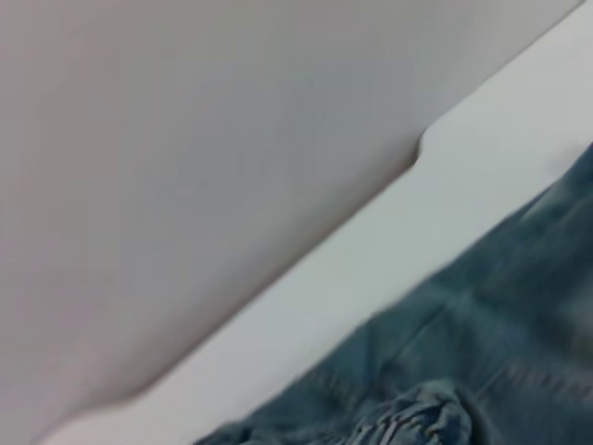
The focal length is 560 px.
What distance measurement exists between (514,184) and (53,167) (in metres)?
0.388

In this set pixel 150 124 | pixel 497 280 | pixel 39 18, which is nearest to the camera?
pixel 39 18

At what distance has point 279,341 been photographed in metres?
0.407

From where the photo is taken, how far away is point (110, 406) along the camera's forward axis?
1.242ft

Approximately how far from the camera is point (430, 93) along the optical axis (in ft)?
1.769

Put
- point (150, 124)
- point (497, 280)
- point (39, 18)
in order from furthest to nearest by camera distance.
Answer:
point (497, 280) → point (150, 124) → point (39, 18)

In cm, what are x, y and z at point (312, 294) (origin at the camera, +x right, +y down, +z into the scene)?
(1.7, 5.4, 43.5)

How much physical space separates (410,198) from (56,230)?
11.93 inches

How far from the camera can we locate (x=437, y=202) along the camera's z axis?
1.636ft

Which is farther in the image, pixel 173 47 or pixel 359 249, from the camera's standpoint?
pixel 359 249

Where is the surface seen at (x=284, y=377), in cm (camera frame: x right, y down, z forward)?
(-0.4, 10.5, 38.8)

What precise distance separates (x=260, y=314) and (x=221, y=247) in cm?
5.8

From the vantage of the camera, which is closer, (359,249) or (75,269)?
(75,269)

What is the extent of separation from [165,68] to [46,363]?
0.663 feet

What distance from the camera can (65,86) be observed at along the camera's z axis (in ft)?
0.916

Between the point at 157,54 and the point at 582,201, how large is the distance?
0.367 metres

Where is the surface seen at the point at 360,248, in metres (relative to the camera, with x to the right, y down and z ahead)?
(0.058, 0.020, 0.465)

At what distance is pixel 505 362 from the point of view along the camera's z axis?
0.375 metres

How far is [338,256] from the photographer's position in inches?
18.13

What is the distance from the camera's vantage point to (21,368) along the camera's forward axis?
1.155ft

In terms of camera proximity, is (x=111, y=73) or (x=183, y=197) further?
(x=183, y=197)

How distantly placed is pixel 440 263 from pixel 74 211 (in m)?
0.275

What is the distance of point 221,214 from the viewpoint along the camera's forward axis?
409 mm
